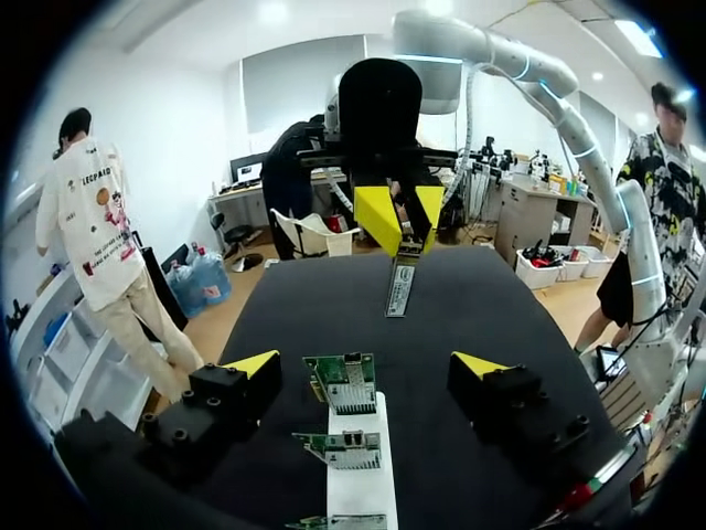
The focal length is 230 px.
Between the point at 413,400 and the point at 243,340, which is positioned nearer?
the point at 413,400

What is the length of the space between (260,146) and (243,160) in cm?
30.3

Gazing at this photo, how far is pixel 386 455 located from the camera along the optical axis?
0.224 m

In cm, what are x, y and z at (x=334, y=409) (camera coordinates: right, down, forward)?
(-3.7, 17.7, 25.7)

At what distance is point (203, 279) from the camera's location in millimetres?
1593

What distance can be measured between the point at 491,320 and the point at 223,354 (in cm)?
53.4

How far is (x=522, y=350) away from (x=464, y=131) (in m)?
2.943

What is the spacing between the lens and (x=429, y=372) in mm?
332

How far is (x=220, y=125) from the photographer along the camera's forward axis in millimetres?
2194

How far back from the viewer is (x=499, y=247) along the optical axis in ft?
6.371

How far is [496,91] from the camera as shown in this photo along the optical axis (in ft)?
6.333

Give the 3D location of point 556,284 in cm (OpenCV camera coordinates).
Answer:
(171.4, 12.6, 153.4)

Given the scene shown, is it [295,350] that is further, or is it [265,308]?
[265,308]

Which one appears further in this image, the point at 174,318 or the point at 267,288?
the point at 174,318

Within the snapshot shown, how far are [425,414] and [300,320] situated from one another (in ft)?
0.984

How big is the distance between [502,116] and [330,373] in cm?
336.1

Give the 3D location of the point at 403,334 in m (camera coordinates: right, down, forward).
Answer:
(0.072, 0.117, 0.409)

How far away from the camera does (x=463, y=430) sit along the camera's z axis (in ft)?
0.785

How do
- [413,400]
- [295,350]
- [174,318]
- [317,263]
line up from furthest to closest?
[174,318], [317,263], [295,350], [413,400]

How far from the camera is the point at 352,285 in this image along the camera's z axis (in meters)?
0.548

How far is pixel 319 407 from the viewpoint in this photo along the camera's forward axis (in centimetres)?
29.3

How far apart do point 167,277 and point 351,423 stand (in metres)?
1.952

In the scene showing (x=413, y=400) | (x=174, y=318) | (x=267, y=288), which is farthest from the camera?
(x=174, y=318)
